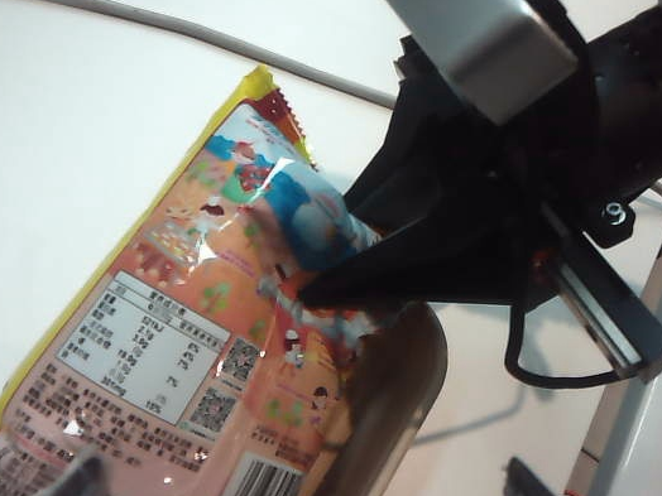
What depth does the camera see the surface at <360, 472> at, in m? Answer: Roughly 0.279m.
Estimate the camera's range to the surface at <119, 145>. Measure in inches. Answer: The depth is 12.7in.
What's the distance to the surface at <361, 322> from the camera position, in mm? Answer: The camera is 218mm from the surface at <361, 322>.
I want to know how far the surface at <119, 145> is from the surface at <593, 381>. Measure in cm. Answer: I get 30.8cm.
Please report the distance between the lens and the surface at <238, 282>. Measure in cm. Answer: About 18.4cm from the camera.
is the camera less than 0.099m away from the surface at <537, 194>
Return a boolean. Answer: false
